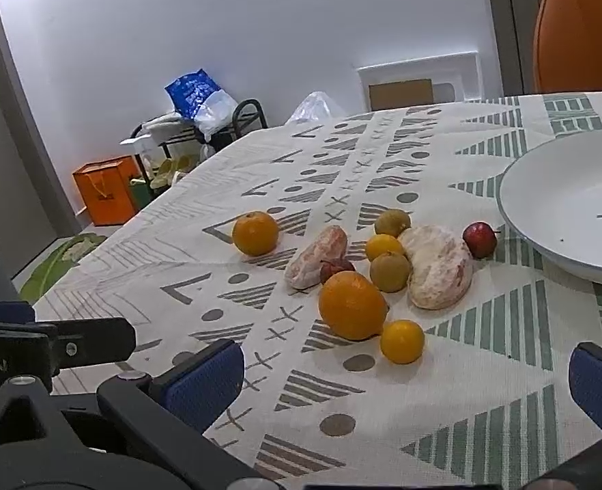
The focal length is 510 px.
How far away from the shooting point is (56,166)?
2717mm

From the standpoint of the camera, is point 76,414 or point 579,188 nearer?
point 76,414

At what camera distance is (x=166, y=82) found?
2242 mm

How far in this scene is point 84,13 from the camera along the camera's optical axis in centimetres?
220.6

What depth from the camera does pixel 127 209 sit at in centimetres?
260.2

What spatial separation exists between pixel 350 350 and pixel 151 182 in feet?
7.17

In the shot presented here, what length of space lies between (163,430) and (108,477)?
0.01 meters

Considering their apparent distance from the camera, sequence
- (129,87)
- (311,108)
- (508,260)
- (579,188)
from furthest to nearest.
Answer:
(129,87) → (311,108) → (579,188) → (508,260)

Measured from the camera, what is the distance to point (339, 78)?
1.92 meters

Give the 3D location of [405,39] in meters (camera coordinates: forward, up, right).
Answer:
(1.733, 0.750, 0.361)

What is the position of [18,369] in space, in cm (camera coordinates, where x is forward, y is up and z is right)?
(15.8, -4.4, -10.3)

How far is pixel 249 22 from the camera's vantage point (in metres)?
1.93

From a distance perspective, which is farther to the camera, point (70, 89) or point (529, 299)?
point (70, 89)

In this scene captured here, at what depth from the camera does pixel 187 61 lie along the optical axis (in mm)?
2137

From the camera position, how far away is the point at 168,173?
2.30 meters

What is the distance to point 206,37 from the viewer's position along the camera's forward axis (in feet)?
6.70

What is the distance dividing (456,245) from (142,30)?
2230 millimetres

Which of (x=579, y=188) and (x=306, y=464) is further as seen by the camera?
(x=579, y=188)

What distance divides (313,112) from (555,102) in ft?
4.46

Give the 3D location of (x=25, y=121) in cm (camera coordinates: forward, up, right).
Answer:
(248.4, 64.1, -156.5)

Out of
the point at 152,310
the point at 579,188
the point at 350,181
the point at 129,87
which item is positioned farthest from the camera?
the point at 129,87

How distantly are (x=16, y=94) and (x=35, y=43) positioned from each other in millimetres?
306

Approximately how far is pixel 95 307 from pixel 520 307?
1.185ft
